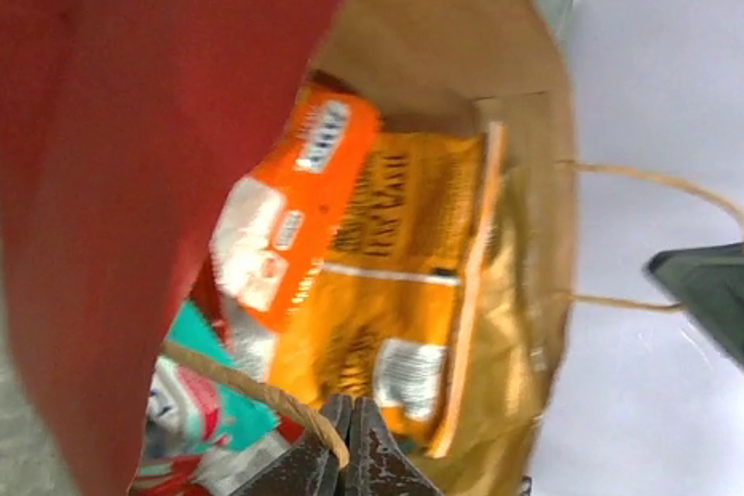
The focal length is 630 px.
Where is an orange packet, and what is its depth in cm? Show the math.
Pixel: (283, 211)
Endpoints: (239, 302), (340, 94)
Apparent span = sqrt((340 - 239)**2 + (302 - 94)**2) = 231 px
Actual span ~ 12.4 cm
Depth = focal length * actual span / apparent span = 630 * 12.4 / 231 = 33.8 cm
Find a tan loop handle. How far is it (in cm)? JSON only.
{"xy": [680, 184], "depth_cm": 79.6}
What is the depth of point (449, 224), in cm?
34.4
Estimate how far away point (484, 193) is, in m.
0.34
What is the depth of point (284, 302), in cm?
33.1
